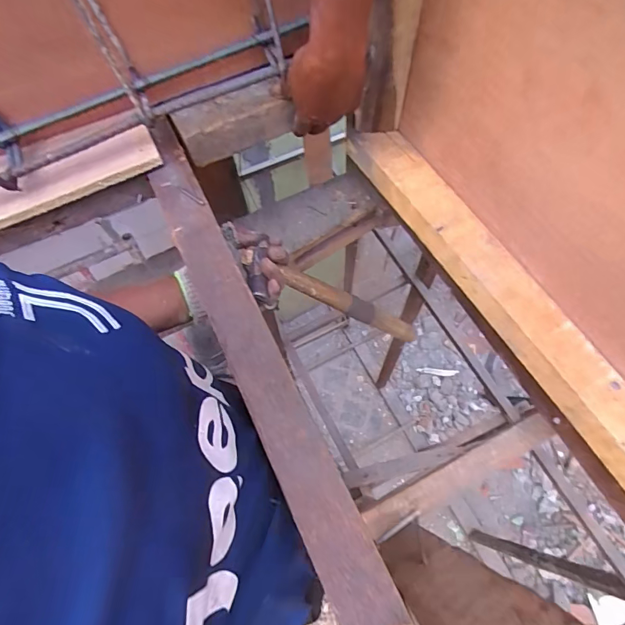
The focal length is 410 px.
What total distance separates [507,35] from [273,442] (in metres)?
0.420

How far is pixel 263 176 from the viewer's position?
2.145 meters

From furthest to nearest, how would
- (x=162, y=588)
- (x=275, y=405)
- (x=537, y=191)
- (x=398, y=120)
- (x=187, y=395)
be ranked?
(x=398, y=120) > (x=537, y=191) > (x=275, y=405) > (x=187, y=395) > (x=162, y=588)

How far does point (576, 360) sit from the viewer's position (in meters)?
0.418

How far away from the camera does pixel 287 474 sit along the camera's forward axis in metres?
0.335

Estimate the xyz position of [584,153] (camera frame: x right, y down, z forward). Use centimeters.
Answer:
(23.4, -13.6, 34.4)

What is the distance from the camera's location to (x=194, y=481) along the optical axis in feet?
0.801

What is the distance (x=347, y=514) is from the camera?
31.6 centimetres

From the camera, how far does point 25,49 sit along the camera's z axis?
0.432 m

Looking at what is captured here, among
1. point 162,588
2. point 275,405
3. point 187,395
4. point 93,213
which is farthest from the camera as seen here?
point 93,213

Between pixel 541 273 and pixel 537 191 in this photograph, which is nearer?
pixel 537 191

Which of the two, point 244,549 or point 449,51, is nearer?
point 244,549

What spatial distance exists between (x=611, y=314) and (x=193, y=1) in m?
0.538

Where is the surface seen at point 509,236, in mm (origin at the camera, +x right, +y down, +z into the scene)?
(234, -90, 477)

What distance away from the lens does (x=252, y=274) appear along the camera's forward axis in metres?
0.500

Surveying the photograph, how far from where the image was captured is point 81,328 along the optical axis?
0.221 m

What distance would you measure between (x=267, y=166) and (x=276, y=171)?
0.062 meters

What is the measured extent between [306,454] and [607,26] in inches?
15.65

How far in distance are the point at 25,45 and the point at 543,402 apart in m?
0.729

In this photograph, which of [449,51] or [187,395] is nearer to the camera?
[187,395]

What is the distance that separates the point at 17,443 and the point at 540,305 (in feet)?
1.543

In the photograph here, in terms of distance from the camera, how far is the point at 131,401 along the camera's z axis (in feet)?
0.738

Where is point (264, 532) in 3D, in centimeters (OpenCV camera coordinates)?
(-3.8, 17.5, 32.2)
